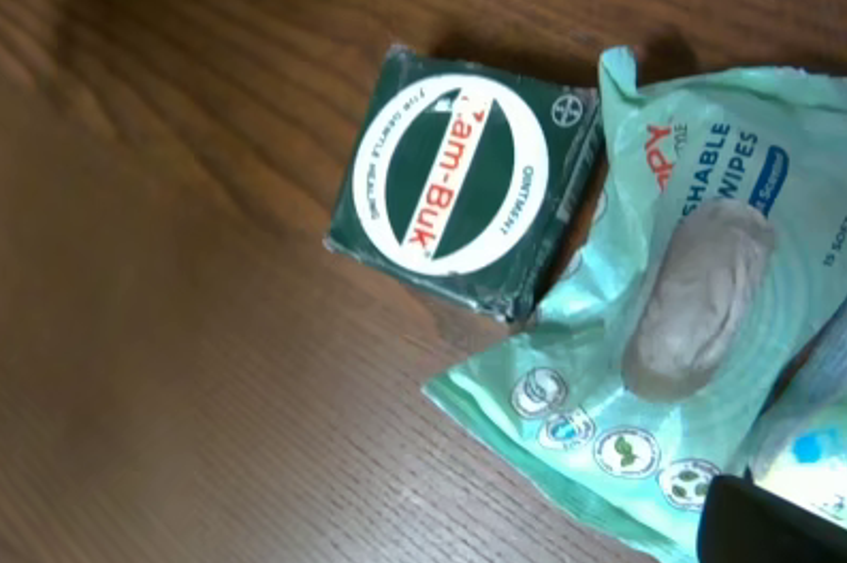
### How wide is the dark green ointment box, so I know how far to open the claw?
About 2.5 in.

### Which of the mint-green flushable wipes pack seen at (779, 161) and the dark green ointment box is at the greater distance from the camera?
The dark green ointment box.

